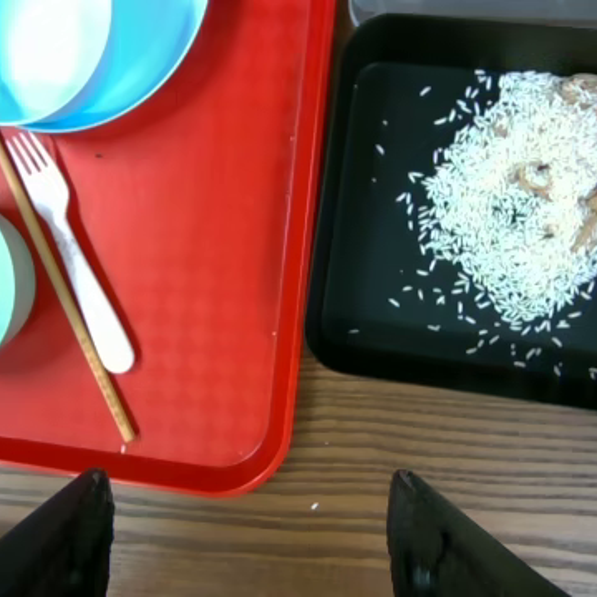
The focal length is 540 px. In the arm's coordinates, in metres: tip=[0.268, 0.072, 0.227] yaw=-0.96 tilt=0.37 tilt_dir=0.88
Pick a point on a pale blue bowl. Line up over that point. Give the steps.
Pale blue bowl: pixel (156, 25)
Where the gripper would land: (290, 330)
Offset right in the image ≈ -0.080 m
Offset up in the image ≈ 0.178 m
Image right, in the arm's axes = (cos(yaw), sin(yaw)) = (cos(-0.96), sin(-0.96)) = (0.574, -0.819)
Image up, in the arm's axes = (-sin(yaw), cos(yaw)) = (0.819, 0.574)
Move = offset right × image right + offset up × image up = -0.080 × (0.574, -0.819) + 0.178 × (0.819, 0.574) = (0.100, 0.168) m
Goal = tip + move = (0.268, 0.072) + (0.100, 0.168) = (0.368, 0.240) m
Distance to move = √(0.100² + 0.168²) = 0.196 m
Already lined up (within 0.02 m)? 0.196 ≥ 0.02, so no
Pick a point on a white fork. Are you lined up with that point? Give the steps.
White fork: pixel (38, 168)
Where the gripper would land: (290, 330)
Offset right in the image ≈ -0.157 m
Offset up in the image ≈ 0.098 m
Image right, in the arm's axes = (cos(yaw), sin(yaw)) = (cos(-0.96), sin(-0.96)) = (0.574, -0.819)
Image up, in the arm's axes = (-sin(yaw), cos(yaw)) = (0.819, 0.574)
Move = offset right × image right + offset up × image up = -0.157 × (0.574, -0.819) + 0.098 × (0.819, 0.574) = (-0.010, 0.185) m
Goal = tip + move = (0.268, 0.072) + (-0.010, 0.185) = (0.258, 0.257) m
Distance to move = √((-0.010)² + 0.185²) = 0.185 m
Lined up (within 0.02 m)? 0.185 ≥ 0.02, so no
